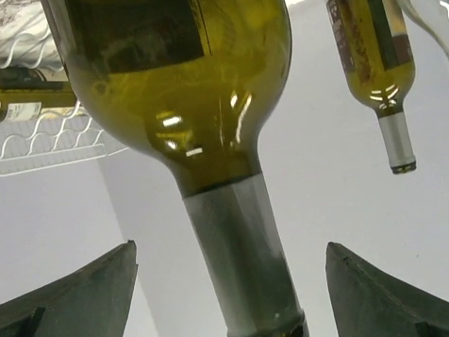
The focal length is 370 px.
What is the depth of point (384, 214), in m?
0.68
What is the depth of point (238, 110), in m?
0.11
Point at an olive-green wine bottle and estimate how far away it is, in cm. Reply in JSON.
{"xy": [366, 15], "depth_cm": 38.7}
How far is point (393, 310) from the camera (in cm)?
7.9
